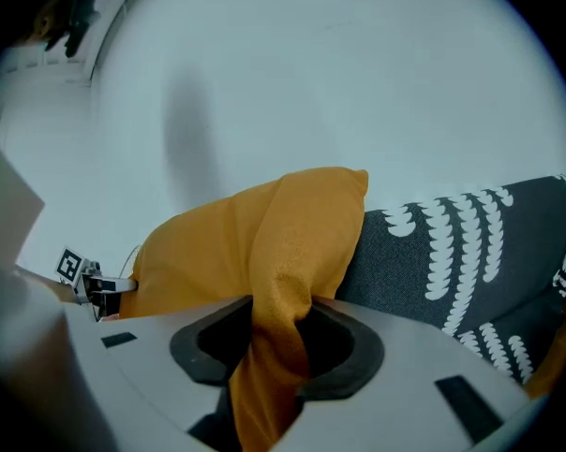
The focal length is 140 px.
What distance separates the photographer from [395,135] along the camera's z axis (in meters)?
0.17

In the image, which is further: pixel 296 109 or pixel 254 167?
pixel 254 167

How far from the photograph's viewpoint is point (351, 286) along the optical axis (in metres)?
0.21

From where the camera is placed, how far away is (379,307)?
197 millimetres

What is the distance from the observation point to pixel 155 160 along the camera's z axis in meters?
0.35

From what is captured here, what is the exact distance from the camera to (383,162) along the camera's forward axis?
0.641 ft

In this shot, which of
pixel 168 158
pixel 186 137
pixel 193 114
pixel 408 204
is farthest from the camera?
pixel 168 158

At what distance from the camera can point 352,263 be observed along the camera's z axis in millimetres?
209

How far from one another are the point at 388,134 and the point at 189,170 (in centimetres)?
44.4

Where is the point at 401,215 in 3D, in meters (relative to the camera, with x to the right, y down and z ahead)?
(0.183, -0.016, 0.184)

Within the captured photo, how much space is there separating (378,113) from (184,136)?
42.4 cm

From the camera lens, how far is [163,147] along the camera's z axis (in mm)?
316

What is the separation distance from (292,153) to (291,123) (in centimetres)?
5.3

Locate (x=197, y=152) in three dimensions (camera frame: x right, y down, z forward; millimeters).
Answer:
(-209, -182, 292)

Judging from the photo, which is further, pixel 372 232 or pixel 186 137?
pixel 186 137

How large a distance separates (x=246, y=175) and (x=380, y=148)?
254 mm

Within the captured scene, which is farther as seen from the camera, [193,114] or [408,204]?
[193,114]

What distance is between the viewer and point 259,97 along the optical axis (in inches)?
8.11

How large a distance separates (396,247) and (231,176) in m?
0.34

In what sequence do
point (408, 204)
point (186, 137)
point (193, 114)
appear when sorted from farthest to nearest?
point (186, 137) → point (193, 114) → point (408, 204)

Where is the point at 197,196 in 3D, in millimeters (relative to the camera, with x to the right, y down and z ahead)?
(-237, -81, 353)

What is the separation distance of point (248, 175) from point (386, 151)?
0.848 ft

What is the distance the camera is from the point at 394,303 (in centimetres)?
18.7
